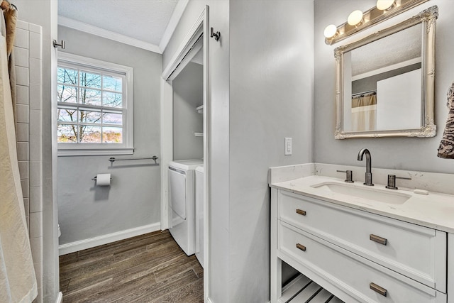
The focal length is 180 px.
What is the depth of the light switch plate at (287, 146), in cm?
129.7
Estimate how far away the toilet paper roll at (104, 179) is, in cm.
198.9
